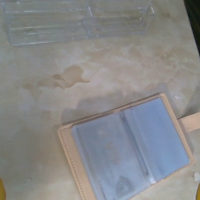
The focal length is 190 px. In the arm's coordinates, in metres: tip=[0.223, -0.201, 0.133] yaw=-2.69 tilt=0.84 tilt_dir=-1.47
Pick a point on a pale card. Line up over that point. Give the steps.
Pale card: pixel (104, 157)
Spot straight below the gripper: (59, 184)
Offset right in the image ≈ 0.047 m
Offset up in the image ≈ 0.031 m
Image right, in the arm's axes = (cos(yaw), sin(yaw)) = (cos(-2.69), sin(-2.69)) = (-0.900, -0.436)
Image up, in the arm's axes = (-sin(yaw), cos(yaw)) = (0.436, -0.900)
Move = offset right · image right + offset up · image up = 0.047 · (-0.900, -0.436) + 0.031 · (0.436, -0.900) = (-0.029, -0.048) m
New position = tip + move = (0.223, -0.201) + (-0.029, -0.048) = (0.194, -0.249) m
Length of the move = √((-0.029)² + (-0.048)²) = 0.056 m
Lined up before the move (within 0.02 m)? 0.056 ≥ 0.02, so no
